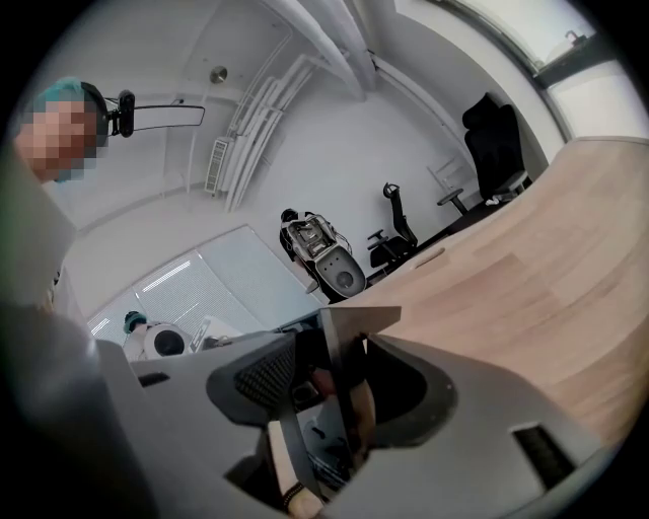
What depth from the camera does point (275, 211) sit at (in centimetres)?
255.9

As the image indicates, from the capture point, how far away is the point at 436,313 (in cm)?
25.4

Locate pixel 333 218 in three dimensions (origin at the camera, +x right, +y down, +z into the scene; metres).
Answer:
(0.090, -0.614, 2.193)

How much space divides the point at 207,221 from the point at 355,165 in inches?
98.21

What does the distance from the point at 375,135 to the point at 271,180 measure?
1756mm

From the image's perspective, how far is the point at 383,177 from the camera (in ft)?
5.612

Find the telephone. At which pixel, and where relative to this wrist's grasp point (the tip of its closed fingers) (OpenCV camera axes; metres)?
(342,381), offset (0.016, 0.020, -0.029)

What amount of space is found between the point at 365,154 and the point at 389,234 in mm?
1084

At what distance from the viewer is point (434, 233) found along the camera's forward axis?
172.9cm

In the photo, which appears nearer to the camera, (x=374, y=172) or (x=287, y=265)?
(x=374, y=172)

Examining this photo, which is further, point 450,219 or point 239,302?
point 239,302

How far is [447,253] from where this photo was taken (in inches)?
14.13

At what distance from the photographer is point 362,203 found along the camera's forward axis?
6.378ft

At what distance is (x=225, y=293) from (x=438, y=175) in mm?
3105

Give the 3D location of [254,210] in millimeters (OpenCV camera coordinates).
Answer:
(-1433, -987, 2777)

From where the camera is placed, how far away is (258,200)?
2.636 m

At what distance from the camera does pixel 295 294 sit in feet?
8.740

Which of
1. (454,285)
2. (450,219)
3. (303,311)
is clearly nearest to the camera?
(454,285)
